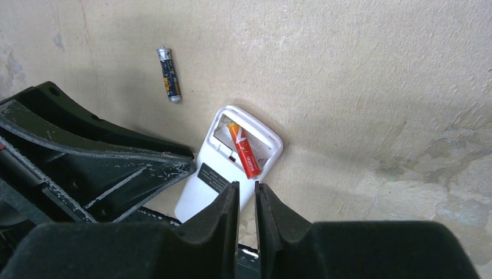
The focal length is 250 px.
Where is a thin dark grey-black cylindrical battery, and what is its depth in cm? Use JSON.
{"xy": [171, 84], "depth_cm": 20.1}
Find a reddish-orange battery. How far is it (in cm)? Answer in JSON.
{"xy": [241, 142], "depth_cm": 17.7}
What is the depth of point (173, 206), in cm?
26.7
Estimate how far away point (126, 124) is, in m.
0.255
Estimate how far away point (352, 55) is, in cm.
14.4
